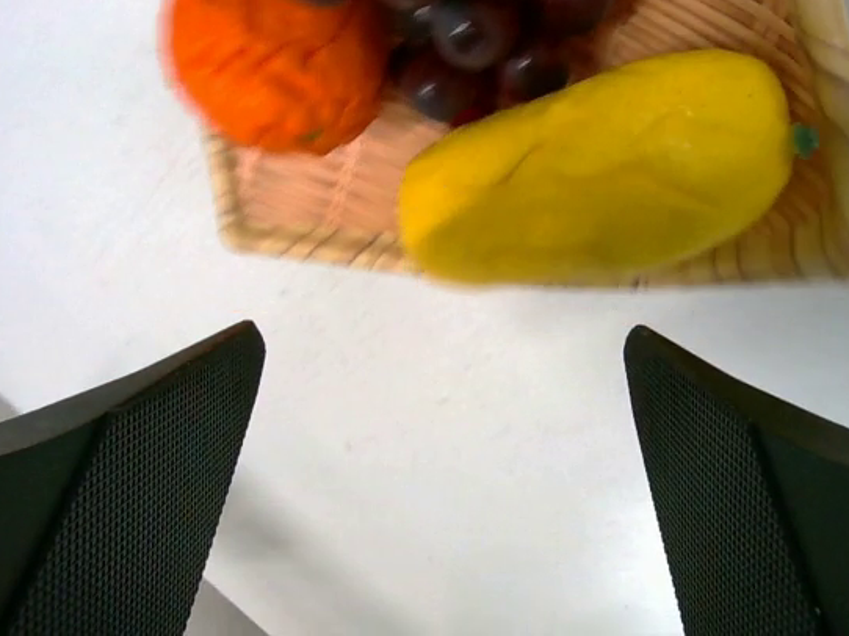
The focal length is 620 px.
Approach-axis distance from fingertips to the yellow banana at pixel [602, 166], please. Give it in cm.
Approx. 3cm
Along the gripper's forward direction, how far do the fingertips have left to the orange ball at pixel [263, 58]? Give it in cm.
Approx. 7cm
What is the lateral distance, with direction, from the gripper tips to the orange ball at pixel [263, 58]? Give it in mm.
Left 49mm
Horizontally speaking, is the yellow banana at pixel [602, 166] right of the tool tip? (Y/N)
Y
